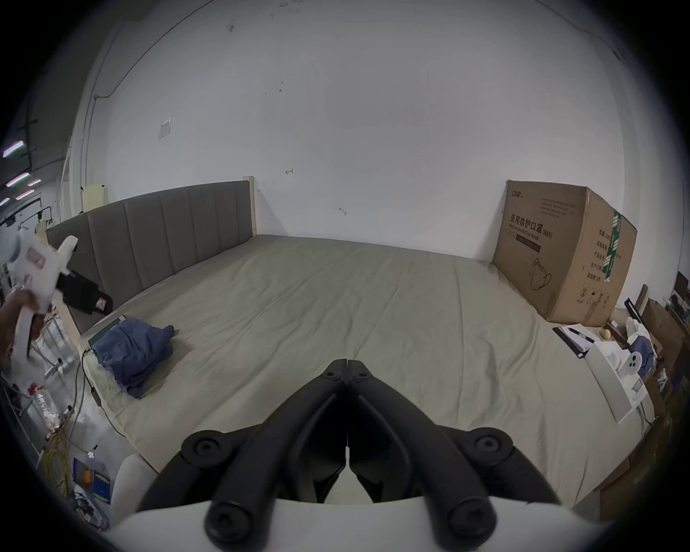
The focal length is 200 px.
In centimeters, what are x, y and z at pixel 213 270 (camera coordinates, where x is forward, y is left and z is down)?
(71.6, 52.7, -2.4)

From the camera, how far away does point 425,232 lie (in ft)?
3.45

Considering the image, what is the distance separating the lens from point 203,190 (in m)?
0.75

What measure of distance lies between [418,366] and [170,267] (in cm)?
93.6

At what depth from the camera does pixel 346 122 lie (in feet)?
2.92

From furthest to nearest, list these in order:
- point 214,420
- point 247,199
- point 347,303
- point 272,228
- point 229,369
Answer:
point 272,228 > point 247,199 > point 347,303 > point 229,369 > point 214,420

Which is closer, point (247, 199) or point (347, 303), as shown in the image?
point (347, 303)

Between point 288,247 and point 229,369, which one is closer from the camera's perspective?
point 229,369

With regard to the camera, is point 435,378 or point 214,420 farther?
point 435,378

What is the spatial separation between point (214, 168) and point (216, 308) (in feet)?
4.01

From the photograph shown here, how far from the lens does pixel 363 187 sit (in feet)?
3.37

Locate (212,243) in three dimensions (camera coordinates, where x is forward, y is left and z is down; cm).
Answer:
(87.1, 65.8, -16.6)

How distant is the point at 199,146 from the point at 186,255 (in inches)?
40.70

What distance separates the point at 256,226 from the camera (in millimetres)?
1250

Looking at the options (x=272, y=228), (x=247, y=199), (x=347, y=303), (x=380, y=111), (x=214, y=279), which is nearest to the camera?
(x=347, y=303)

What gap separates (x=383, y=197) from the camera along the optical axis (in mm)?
1027

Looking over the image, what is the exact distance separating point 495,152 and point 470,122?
21.0 cm

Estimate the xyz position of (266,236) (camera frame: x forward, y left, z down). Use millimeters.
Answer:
(1203, 491, -251)

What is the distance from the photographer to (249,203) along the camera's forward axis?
1.12 metres

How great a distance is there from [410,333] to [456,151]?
3.177 ft

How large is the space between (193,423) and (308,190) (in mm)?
1147

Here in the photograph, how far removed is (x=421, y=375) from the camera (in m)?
0.34

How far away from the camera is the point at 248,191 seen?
3.567 feet
